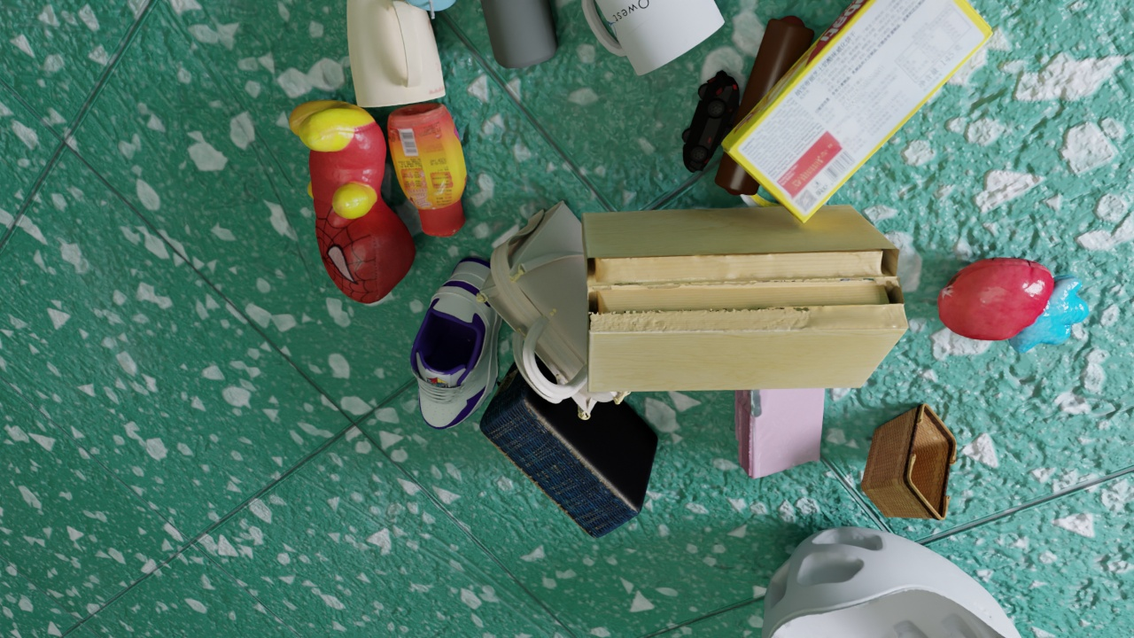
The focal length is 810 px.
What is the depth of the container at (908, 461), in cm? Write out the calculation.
Endpoints: (919, 404), (919, 518)
Real size: about 11.6 cm
Apparent size = 518 - 404 = 114 px
Depth = focal length * real size / apparent size = 810 * 11.6 / 114 = 82.4 cm
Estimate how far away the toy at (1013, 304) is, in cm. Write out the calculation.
Endpoints: (947, 283), (1084, 319)
Real size: about 12.8 cm
Apparent size = sqrt((1084 - 947)^2 + (319 - 283)^2) = 142 px
Depth = focal length * real size / apparent size = 810 * 12.8 / 142 = 73.0 cm
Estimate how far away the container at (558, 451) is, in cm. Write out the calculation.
Endpoints: (507, 373), (643, 503)
Real size: about 20.9 cm
Apparent size = sqrt((643 - 507)^2 + (503 - 373)^2) = 188 px
Depth = focal length * real size / apparent size = 810 * 20.9 / 188 = 90.0 cm
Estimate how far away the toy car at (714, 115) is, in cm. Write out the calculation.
Endpoints: (727, 73), (692, 171)
Real size: about 9.4 cm
Apparent size = sqrt((727 - 692)^2 + (171 - 73)^2) = 104 px
Depth = focal length * real size / apparent size = 810 * 9.4 / 104 = 73.2 cm
